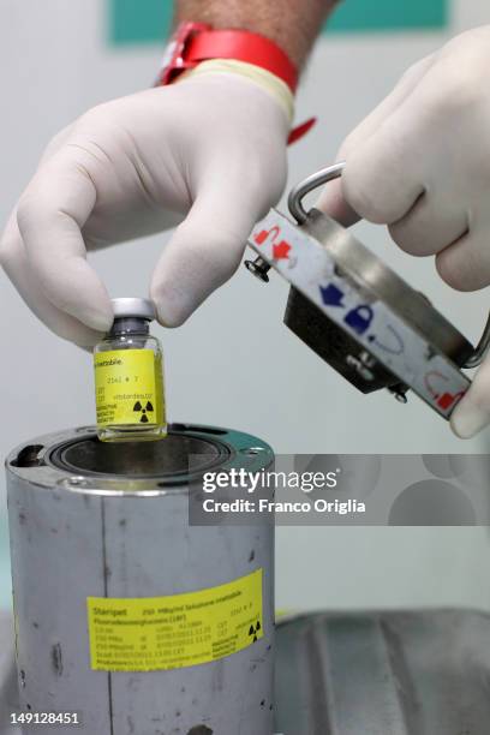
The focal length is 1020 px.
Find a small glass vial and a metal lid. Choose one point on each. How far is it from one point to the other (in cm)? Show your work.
Small glass vial: pixel (130, 376), depth ~ 44.7 cm
Metal lid: pixel (133, 309), depth ~ 46.2 cm
Difference in the image plane ~ 3.0 cm
Depth difference = 46.2 - 44.7 = 1.5 cm
Distance = sqrt(difference in the image plane**2 + depth difference**2) = sqrt(3.0**2 + 1.5**2) = 3.4 cm
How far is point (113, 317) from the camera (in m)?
0.478
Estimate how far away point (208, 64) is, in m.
0.613
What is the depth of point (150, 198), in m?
0.592
